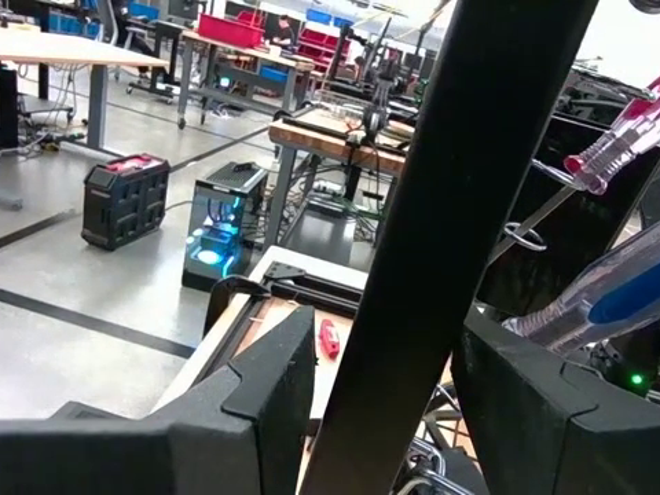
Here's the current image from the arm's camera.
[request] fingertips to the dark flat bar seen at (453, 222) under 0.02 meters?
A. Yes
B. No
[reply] B
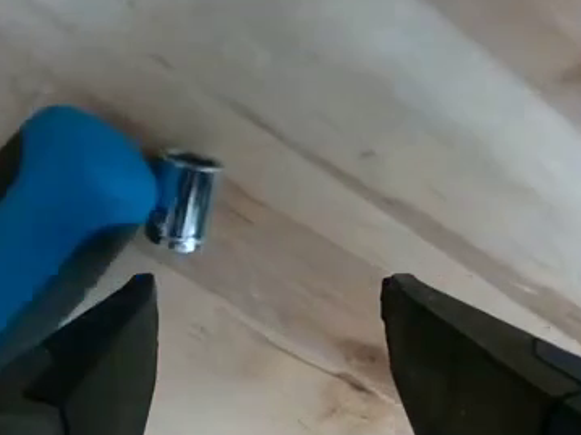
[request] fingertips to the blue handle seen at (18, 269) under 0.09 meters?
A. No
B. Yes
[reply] B
